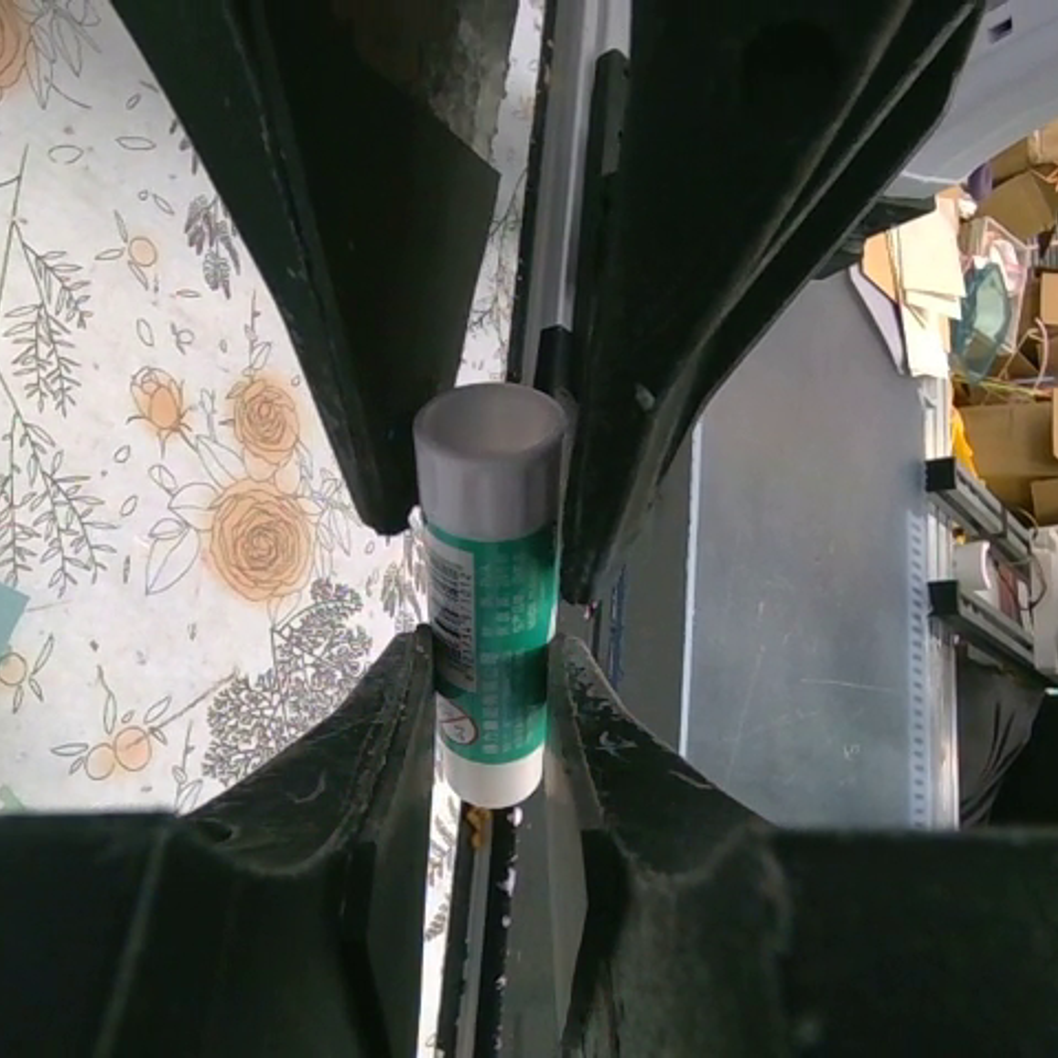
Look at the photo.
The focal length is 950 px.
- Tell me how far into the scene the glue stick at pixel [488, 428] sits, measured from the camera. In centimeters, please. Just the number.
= 12
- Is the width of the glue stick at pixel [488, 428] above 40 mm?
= nope
